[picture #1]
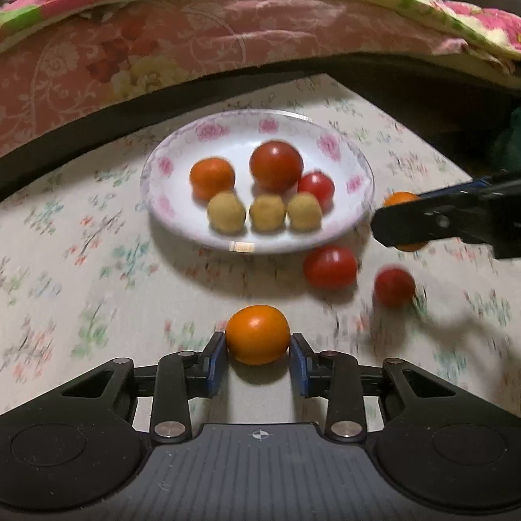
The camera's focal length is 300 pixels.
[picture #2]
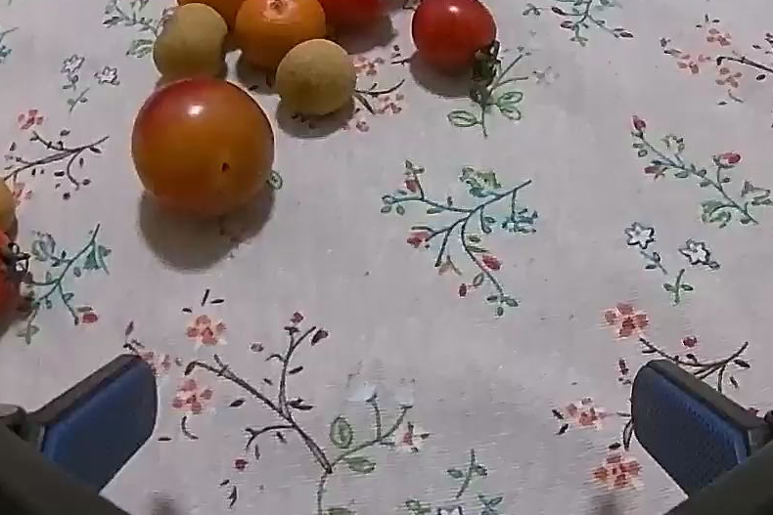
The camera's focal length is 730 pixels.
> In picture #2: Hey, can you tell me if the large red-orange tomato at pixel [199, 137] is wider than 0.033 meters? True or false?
True.
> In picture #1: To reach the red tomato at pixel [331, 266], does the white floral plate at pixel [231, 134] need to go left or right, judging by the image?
Right.
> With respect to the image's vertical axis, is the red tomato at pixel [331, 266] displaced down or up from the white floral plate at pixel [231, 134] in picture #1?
Down.
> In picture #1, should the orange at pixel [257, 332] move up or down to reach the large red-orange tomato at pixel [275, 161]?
Up.
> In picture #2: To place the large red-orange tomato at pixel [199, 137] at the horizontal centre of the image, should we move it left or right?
Right.
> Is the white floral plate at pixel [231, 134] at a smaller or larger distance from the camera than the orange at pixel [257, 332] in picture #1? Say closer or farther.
Farther.
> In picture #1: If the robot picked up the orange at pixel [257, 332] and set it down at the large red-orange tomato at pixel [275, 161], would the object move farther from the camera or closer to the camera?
Farther.
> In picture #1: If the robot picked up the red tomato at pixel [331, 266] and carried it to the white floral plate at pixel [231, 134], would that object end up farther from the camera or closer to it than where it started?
Farther.
